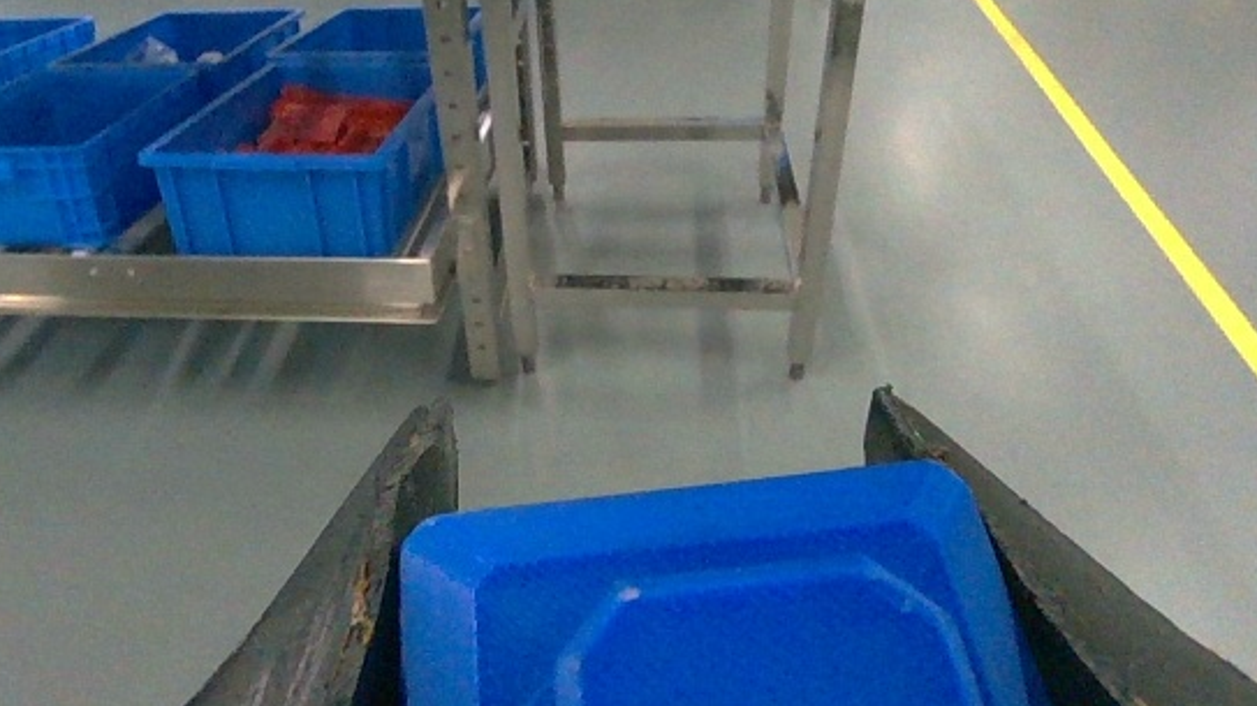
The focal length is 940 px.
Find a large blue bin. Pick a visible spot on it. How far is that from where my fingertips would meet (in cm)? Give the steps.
Where the fingertips would meet: at (660, 445), depth ≈ 10.0 cm
Large blue bin: at (820, 616), depth ≈ 6.4 cm
Forward = object depth - fingertip depth = 6.4 - 10.0 = -3.6 cm
Right of the fingertips ≈ 0.8 cm
Down from the fingertips ≈ 0.4 cm
Total distance = √(forward² + right² + down²) = √((-3.6)² + 0.8² + 0.4²) = 3.7 cm
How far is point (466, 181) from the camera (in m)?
1.37
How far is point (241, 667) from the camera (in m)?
0.06
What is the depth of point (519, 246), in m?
1.50
